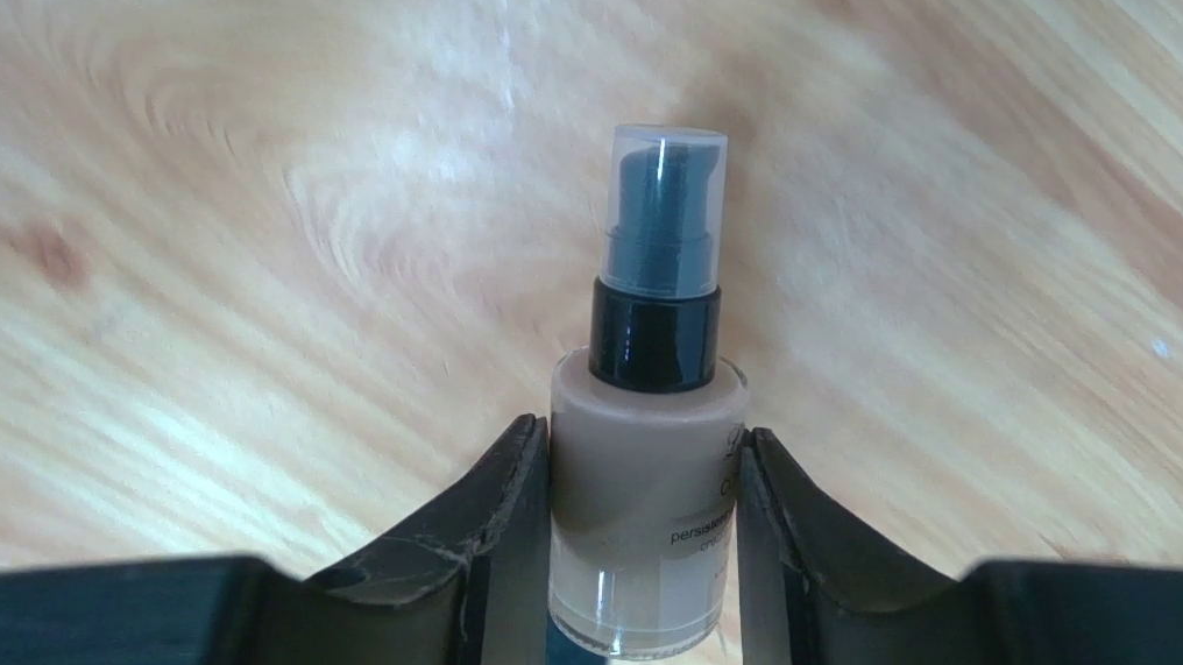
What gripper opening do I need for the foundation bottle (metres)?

roughly 0.034 meters

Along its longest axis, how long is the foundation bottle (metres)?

roughly 0.093 meters

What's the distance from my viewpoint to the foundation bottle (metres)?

roughly 0.128 meters

